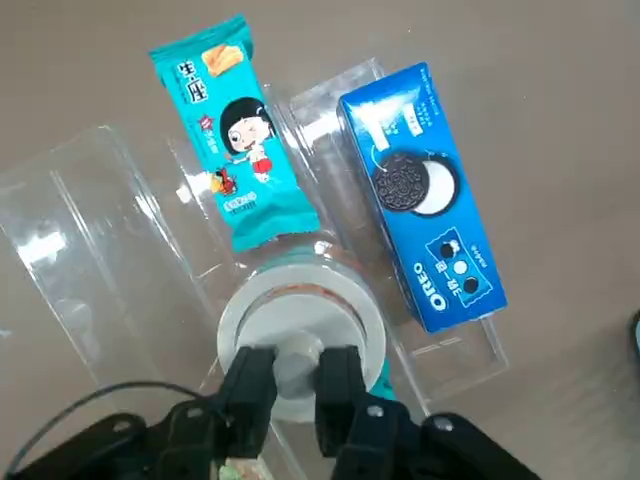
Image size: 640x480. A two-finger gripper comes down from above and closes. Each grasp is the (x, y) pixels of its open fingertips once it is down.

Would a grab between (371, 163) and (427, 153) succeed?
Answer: No

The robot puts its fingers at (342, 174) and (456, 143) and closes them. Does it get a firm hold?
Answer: Yes

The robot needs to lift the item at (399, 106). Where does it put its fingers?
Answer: [[359, 219], [471, 182]]

